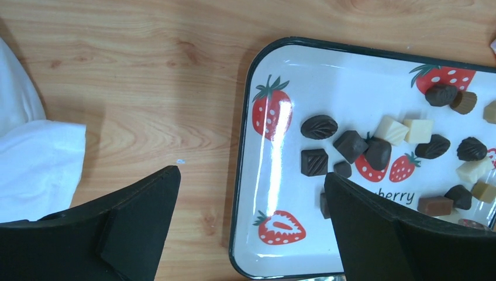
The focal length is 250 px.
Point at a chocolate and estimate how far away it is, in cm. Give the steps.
Position in the image: (319, 127)
Opposite edges: (301, 132), (336, 123)
Size in pixels = sqrt((336 - 301)**2 + (132 - 123)**2) = 36 px
True size ~ 3.6 cm
Distance = focal length * true size / size in pixels = 250 * 3.6 / 36 = 25.0 cm
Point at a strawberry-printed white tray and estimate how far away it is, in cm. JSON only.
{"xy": [352, 83], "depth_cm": 25.9}
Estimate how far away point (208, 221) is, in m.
0.281
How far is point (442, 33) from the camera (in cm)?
26.5
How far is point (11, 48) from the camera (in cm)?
20.6
